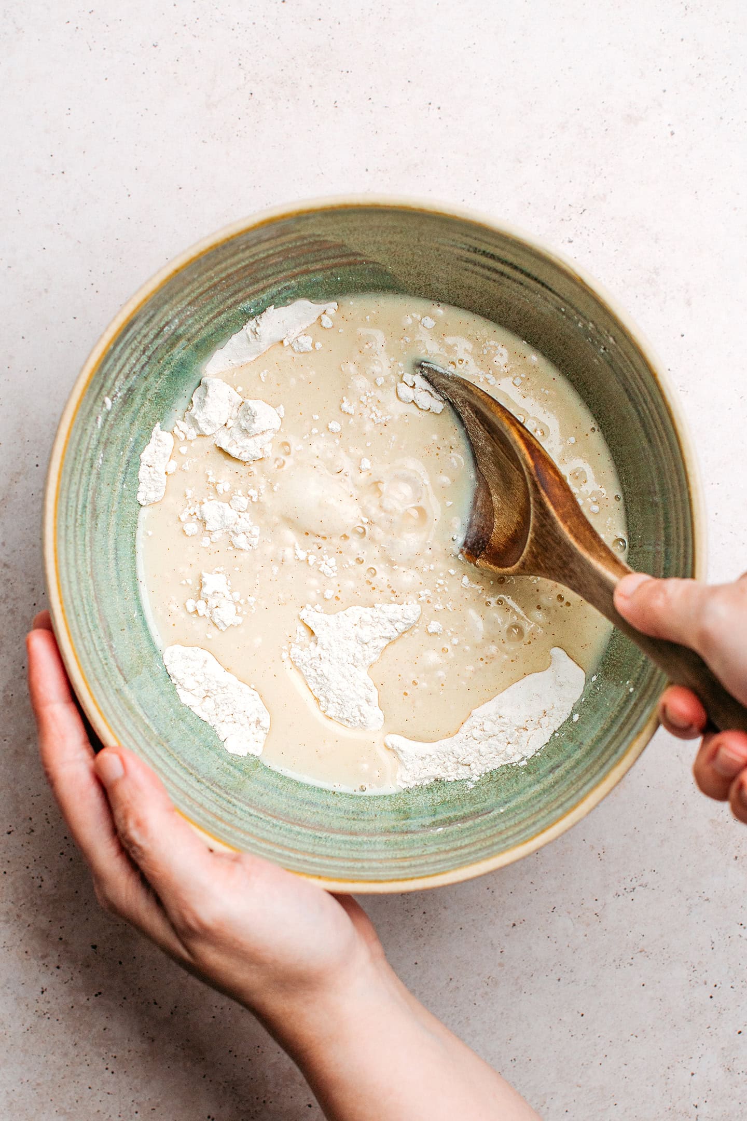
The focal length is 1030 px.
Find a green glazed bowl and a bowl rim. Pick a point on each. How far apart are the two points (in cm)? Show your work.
Green glazed bowl: pixel (163, 394), depth ≈ 40.6 cm
Bowl rim: pixel (373, 205), depth ≈ 36.6 cm
Difference in the image plane ≈ 10.3 cm
Depth difference = 40.6 - 36.6 = 4.0 cm
Distance = √(difference in the image plane² + depth difference²) = √(10.3² + 4.0²) = 11.0 cm
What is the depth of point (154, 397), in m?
0.404
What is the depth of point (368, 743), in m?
0.421
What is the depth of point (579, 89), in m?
0.433
